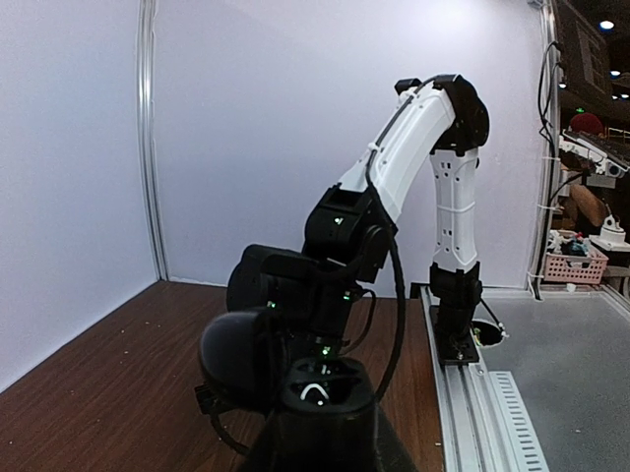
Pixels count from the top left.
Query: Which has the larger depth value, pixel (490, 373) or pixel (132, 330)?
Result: pixel (132, 330)
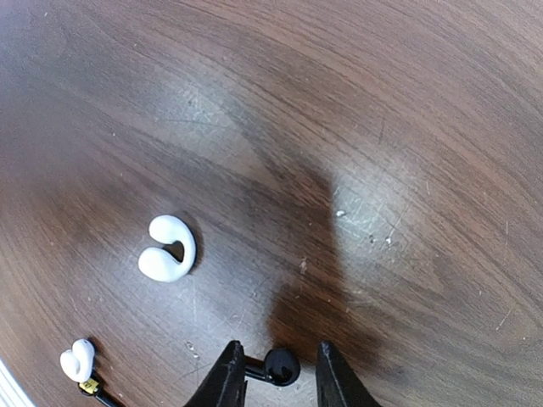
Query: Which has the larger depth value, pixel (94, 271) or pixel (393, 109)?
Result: pixel (94, 271)
